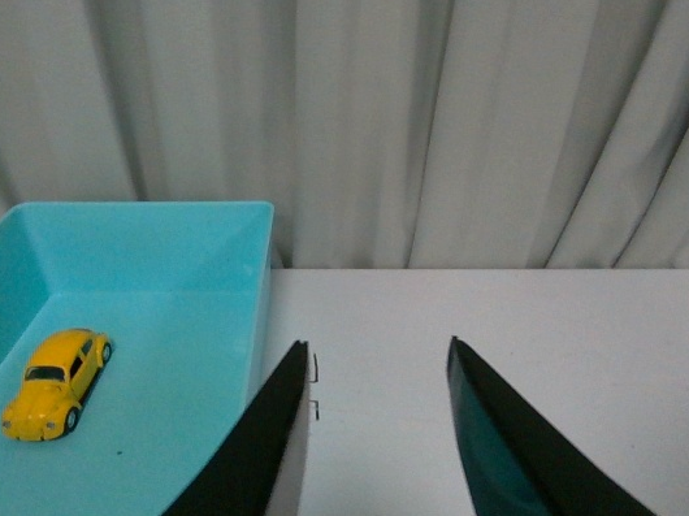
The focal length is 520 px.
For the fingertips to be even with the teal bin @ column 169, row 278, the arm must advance 347 mm.
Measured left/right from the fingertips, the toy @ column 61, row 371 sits 203 mm left.
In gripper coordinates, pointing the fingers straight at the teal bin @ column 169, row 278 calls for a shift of 161 mm left and 226 mm down.
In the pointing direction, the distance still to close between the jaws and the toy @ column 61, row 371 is 205 mm.
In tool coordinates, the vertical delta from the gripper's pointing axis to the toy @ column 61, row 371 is 210 mm down.
